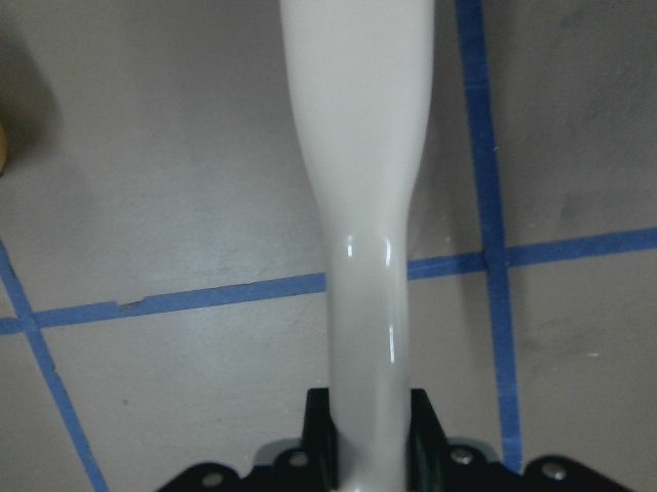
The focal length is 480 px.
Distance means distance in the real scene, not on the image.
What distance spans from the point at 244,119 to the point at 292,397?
0.146 m

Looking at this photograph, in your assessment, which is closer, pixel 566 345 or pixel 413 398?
pixel 413 398

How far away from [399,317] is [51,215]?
187 mm

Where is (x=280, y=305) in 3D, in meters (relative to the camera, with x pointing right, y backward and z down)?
(-0.024, -0.238, 0.029)

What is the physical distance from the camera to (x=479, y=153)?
20.3cm

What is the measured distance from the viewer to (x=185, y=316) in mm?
246

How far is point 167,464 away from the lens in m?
0.282

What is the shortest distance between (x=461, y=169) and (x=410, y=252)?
1.73 inches

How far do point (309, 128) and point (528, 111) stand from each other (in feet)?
0.360

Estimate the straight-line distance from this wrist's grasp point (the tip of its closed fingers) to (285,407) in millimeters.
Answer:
109

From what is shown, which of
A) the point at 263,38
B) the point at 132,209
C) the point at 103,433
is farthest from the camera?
the point at 103,433

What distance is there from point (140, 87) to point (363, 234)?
136 mm

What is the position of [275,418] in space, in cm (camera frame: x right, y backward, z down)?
(-3.0, -26.2, 9.4)

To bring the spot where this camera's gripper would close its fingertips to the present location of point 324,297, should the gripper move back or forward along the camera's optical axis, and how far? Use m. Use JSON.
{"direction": "forward", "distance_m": 0.074}

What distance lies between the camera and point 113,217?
231 millimetres

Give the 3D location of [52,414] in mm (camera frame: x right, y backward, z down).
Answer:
(-162, -278, 98)

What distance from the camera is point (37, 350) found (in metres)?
0.263

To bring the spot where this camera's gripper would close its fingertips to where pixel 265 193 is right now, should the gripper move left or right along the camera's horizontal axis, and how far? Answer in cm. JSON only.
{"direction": "left", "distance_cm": 4.2}

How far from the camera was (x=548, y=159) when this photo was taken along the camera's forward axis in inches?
7.91

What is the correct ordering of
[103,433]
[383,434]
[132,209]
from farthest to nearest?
[103,433]
[132,209]
[383,434]

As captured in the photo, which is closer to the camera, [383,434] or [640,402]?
[383,434]

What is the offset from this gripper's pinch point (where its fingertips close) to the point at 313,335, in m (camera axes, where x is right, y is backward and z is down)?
(-0.020, -0.081, -0.013)

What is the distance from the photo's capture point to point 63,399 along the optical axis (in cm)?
27.3

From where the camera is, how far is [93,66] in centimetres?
20.7

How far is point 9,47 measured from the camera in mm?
208

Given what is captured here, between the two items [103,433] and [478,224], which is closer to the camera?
[478,224]

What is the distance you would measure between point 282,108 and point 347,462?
0.466 feet
